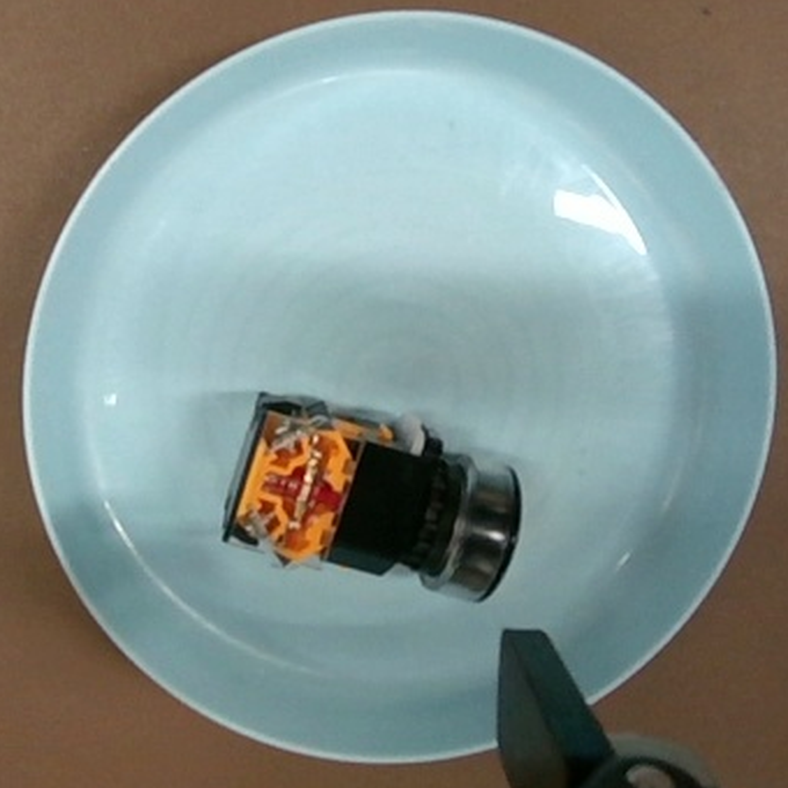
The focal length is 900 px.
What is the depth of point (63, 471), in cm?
21.8
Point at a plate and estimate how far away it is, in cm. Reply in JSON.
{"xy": [434, 216], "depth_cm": 23.0}
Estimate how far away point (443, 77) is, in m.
0.221
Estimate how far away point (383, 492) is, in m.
0.209
